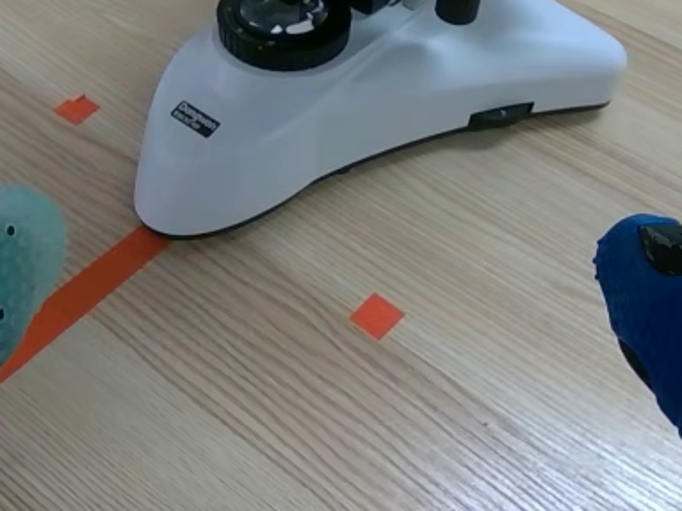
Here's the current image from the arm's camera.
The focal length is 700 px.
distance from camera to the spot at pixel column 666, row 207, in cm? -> Approximately 39.0cm
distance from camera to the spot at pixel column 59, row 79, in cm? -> Approximately 42.1cm
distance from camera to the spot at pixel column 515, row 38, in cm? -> Approximately 38.7cm
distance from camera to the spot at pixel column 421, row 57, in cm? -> Approximately 36.2cm
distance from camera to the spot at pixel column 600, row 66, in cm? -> Approximately 40.4cm
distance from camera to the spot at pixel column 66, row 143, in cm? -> Approximately 39.1cm
